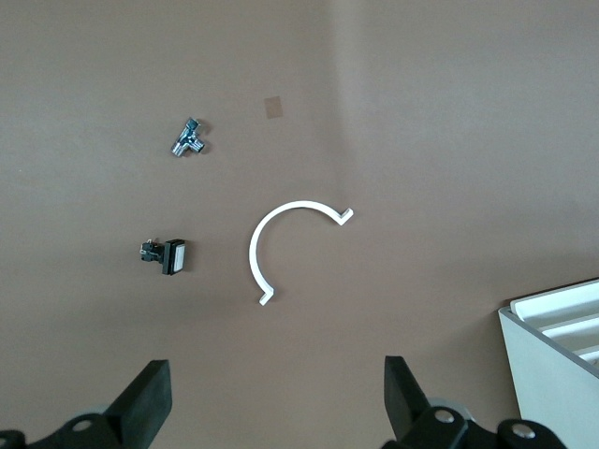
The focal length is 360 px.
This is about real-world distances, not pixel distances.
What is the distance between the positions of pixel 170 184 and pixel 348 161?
270 millimetres

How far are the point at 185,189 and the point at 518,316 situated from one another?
54.1cm

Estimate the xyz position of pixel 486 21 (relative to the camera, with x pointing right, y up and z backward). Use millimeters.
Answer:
(264, 298, -515)

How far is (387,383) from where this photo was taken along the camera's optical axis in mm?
145

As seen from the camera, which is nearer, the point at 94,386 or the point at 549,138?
the point at 549,138

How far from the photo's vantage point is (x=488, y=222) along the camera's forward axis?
1.830ft

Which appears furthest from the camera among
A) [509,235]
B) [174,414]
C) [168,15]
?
[174,414]

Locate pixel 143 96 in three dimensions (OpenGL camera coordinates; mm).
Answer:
(-232, 193, -526)

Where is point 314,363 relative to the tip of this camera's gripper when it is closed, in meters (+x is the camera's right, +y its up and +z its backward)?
(0.031, -0.157, -0.425)

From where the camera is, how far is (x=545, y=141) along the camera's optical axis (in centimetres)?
54.1

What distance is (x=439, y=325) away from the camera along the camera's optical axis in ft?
1.907

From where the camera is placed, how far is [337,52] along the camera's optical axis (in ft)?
1.707

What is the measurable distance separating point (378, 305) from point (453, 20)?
43.6 centimetres

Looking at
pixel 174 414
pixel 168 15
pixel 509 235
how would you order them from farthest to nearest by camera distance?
pixel 174 414 > pixel 509 235 > pixel 168 15

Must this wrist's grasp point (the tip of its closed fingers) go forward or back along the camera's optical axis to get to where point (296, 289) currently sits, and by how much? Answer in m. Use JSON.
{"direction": "forward", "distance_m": 0.406}

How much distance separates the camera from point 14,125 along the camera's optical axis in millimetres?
531

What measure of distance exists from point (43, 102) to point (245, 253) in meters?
0.370

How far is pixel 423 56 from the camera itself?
522 millimetres

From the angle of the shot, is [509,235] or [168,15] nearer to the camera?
[168,15]

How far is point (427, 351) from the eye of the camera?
588mm

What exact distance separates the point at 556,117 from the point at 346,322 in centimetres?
44.3

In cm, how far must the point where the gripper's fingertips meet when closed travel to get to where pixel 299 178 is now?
40.5

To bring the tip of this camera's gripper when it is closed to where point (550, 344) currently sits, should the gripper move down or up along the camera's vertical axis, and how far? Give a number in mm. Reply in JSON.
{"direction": "down", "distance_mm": 85}

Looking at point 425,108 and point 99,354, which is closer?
point 425,108

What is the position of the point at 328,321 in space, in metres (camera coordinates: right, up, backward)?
(0.042, -0.148, -0.579)

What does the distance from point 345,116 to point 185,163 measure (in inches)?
9.75

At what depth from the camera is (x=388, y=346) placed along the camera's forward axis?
58.6 cm
